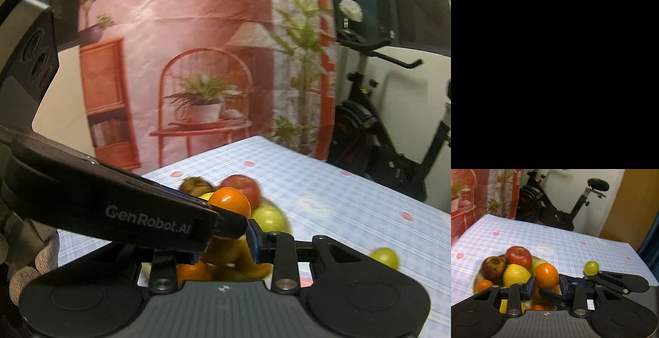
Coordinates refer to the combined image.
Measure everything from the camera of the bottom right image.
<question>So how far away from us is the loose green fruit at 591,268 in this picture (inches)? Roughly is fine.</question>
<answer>About 12 in from the camera.</answer>
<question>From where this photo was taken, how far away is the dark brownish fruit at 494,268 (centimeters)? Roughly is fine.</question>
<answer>It's 19 cm away.</answer>
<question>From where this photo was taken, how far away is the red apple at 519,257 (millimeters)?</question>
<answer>Close to 231 mm.</answer>
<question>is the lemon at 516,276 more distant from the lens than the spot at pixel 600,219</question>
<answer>No.</answer>
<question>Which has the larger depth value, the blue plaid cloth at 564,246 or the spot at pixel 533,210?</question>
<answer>Looks like the spot at pixel 533,210.</answer>
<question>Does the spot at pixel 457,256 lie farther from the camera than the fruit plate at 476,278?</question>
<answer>Yes.</answer>
